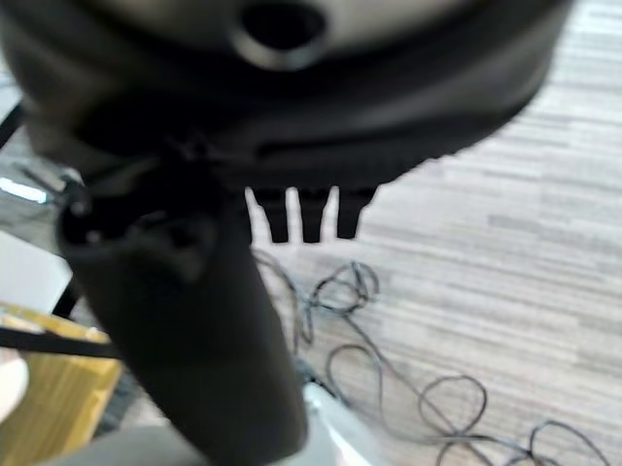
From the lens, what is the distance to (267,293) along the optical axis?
0.303 feet

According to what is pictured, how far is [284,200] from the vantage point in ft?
0.32

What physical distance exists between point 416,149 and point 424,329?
54.0 centimetres

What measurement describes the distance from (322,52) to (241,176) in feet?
0.10

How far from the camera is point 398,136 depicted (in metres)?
0.06

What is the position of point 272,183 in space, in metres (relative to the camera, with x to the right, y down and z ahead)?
(-0.009, -0.013, 0.068)

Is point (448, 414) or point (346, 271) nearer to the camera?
point (448, 414)

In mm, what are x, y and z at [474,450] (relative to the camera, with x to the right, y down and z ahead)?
(255, 328, 452)

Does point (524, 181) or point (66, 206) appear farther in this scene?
point (524, 181)

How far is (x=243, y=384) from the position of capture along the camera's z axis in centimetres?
8.7

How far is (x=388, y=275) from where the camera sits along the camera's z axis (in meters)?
0.58

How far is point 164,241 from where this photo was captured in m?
0.07

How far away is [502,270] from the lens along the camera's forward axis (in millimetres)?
552

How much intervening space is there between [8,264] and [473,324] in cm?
84.4

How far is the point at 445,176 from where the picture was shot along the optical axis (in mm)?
652

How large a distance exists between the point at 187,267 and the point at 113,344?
0.101 feet

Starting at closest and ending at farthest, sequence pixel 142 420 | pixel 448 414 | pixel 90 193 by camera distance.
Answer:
pixel 90 193, pixel 448 414, pixel 142 420

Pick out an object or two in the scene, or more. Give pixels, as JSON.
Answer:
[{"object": "grey floor", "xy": [505, 292]}]
